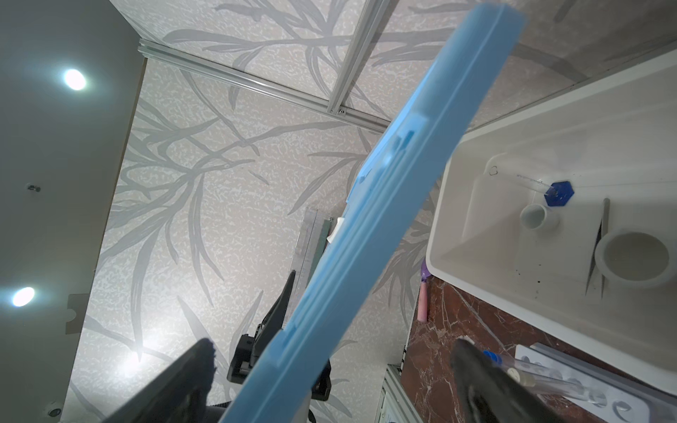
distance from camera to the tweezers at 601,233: 33.6 centimeters
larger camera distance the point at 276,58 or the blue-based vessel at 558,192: the point at 276,58
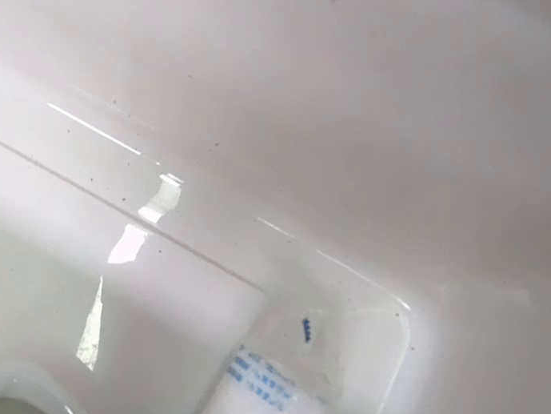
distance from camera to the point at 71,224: 19.0 centimeters
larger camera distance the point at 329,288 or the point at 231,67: the point at 329,288
